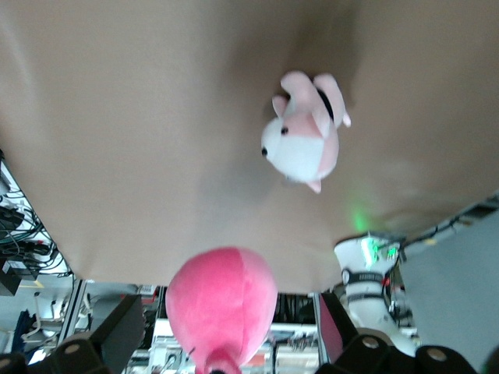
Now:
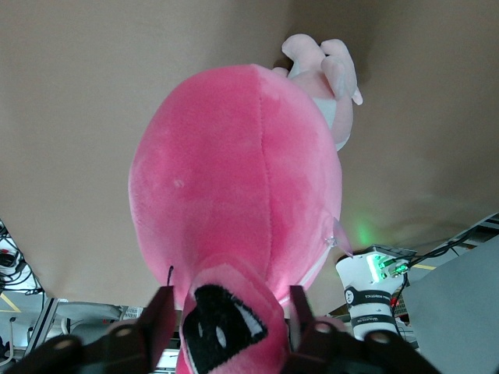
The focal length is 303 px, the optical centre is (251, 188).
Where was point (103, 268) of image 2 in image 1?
[126, 254]
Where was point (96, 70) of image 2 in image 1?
[123, 102]
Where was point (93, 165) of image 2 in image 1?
[119, 173]
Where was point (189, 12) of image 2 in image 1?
[202, 58]
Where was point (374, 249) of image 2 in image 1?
[369, 235]
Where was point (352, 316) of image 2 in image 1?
[347, 293]
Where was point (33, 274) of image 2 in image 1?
[65, 260]
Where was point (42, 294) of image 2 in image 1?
[72, 276]
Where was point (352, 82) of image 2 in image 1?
[341, 110]
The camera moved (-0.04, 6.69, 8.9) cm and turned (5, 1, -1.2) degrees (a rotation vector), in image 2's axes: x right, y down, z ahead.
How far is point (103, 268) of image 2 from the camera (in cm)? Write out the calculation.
In image 1: (126, 254)
Lens distortion: small
Without the rotation = (126, 254) rotated by (-5, -1, 1.2) degrees = (115, 280)
Parallax in x = 115 - 103 = 12 px
Pixels from centre = 115 - 251 = -136 px
Depth = (focal length * move right - pixels from centre * move ahead) / parallax = (303 * (-0.04) - (-136) * 8.9) / 12 = (-12.12 - (-1210.4)) / 12 = 1198.28 / 12 = 99.9 cm
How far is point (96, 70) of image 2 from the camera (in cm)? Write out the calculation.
In image 1: (123, 102)
Lens distortion: small
Without the rotation = (123, 102) rotated by (-5, -1, 1.2) degrees = (121, 127)
Parallax in y = 127 - 70 = 57 px
Pixels from centre = 127 - 188 = -61 px
Depth = (focal length * move down - pixels from centre * move ahead) / parallax = (303 * 6.69 - (-61) * 8.9) / 57 = (2027.07 - (-542.9)) / 57 = 2569.97 / 57 = 45.1 cm
